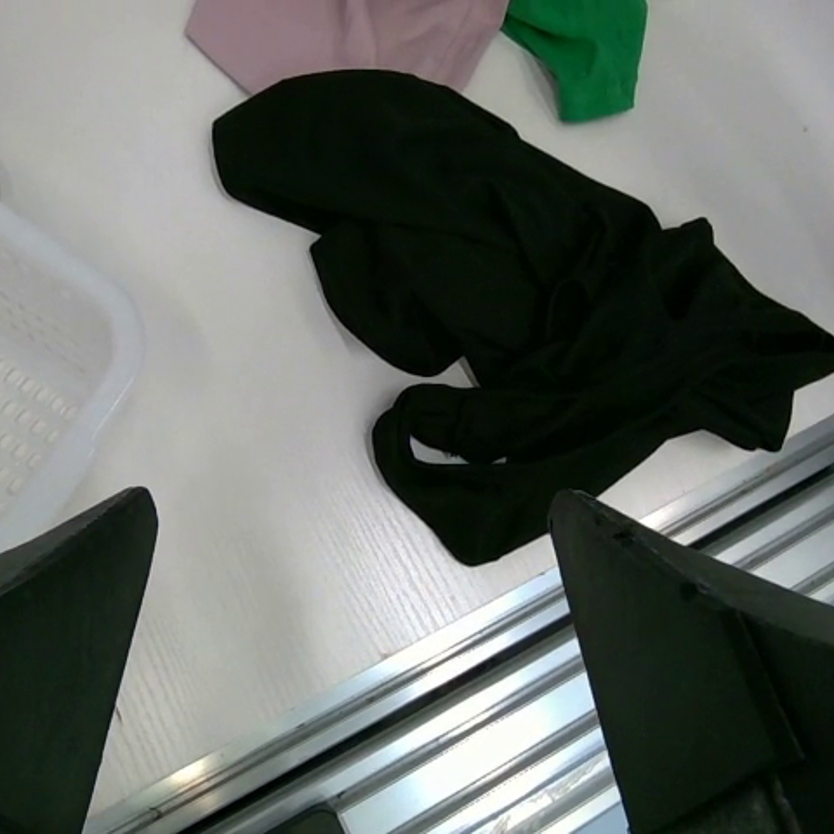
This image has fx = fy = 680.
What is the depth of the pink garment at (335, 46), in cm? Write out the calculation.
Real size ≈ 19.2 cm
Edge pixels: (198, 46), (485, 46)
Size in pixels = 485 - 198 = 287 px
Distance = focal length × real size / size in pixels = 680 × 19.2 / 287 = 45.5 cm
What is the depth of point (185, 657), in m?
0.355
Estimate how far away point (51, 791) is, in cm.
10.2
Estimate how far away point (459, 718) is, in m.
0.367
